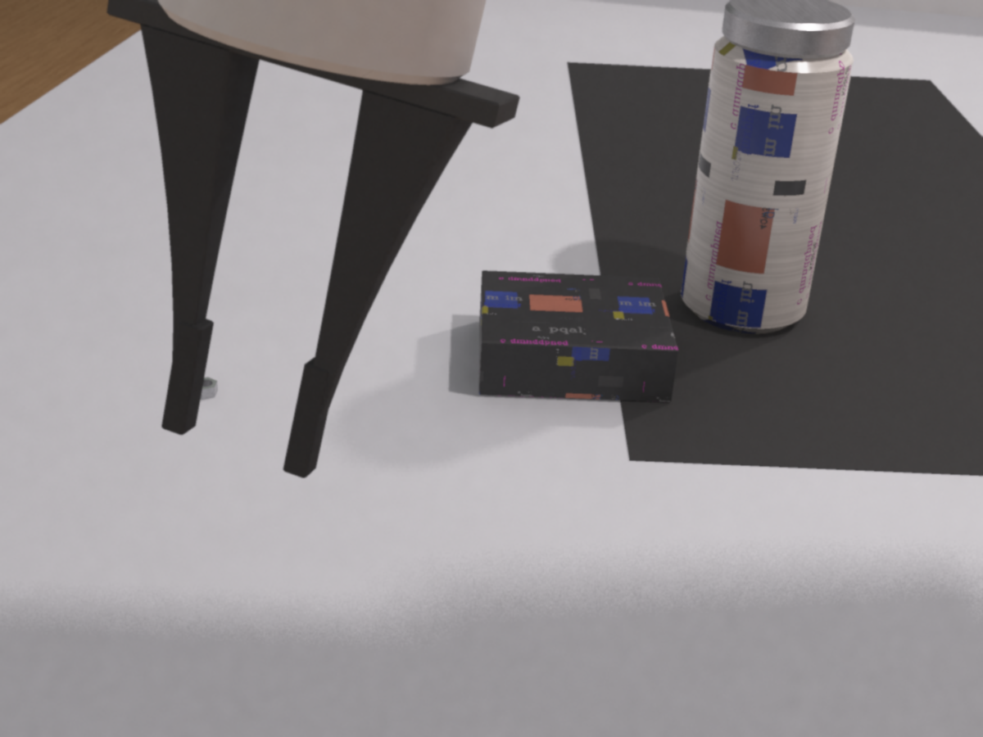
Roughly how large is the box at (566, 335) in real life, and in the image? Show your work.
Physical size ≈ 8.5 cm
Edge pixels: (479, 332), (674, 340)
Apparent size = √((674 − 479)² + (340 − 332)²) = 195 px
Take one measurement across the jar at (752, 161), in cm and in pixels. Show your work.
Physical size ≈ 6.1 cm
Edge pixels: (700, 155), (831, 172)
Apparent size = √((831 − 700)² + (172 − 155)²) = 132 px
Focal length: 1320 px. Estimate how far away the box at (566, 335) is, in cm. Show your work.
Distance from the camera = focal length × physical size / apparent size = 1320 × 8.5 / 195 = 57.5 cm
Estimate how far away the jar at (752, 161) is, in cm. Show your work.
Distance from the camera = focal length × physical size / apparent size = 1320 × 6.1 / 132 = 61.0 cm
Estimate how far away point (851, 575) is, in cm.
48.7
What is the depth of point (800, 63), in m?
0.578
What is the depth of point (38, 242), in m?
0.699
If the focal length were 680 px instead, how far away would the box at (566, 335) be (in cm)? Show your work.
Distance from the camera = focal length × physical size / apparent size = 680 × 8.5 / 195 = 29.6 cm
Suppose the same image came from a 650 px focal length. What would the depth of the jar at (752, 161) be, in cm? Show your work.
Distance from the camera = focal length × physical size / apparent size = 650 × 6.1 / 132 = 30.0 cm
